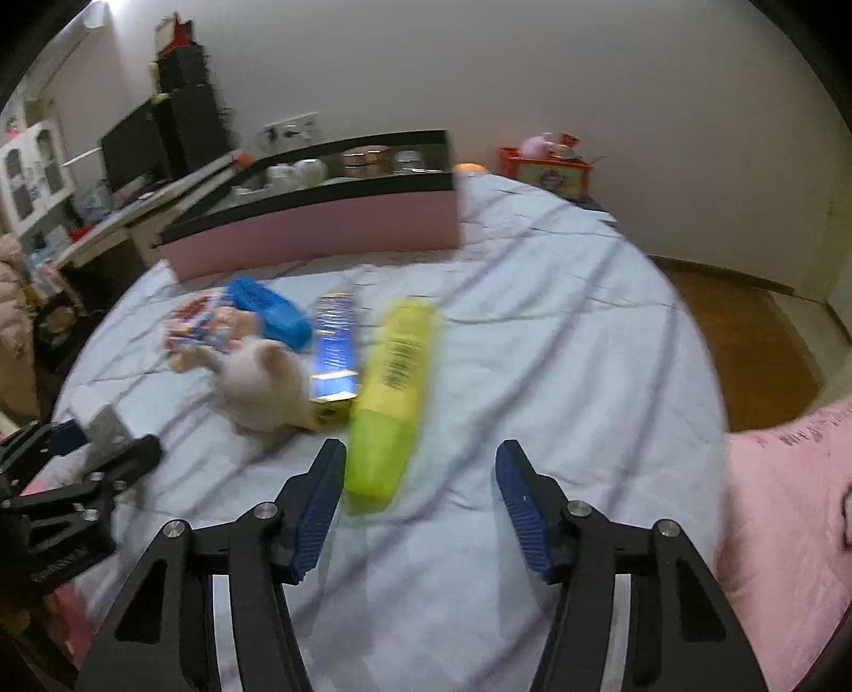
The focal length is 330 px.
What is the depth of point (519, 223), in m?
0.25
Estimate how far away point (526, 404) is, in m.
0.13
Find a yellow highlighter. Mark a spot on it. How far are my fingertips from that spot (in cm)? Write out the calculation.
Where the fingertips would meet: at (422, 455), depth ~ 12.9 cm
Yellow highlighter: at (392, 394), depth ~ 12.3 cm
Ahead = object depth - fingertip depth = 12.3 - 12.9 = -0.6 cm
Right of the fingertips ~ -1.1 cm
Down from the fingertips ~ -2.5 cm
Total distance = sqrt(ahead**2 + right**2 + down**2) = sqrt((-0.6)**2 + (-1.1)**2 + (-2.5)**2) = 2.8 cm
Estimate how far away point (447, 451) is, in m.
0.12
